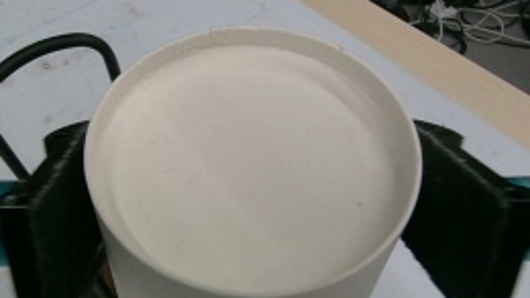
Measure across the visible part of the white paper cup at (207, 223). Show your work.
Physical size ≈ 5.2 cm
Edges: (100, 223), (404, 223)
Apparent size = 404 − 100 = 304 px
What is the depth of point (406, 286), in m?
0.262
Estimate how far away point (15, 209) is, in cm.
7.6
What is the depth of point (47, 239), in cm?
7.9
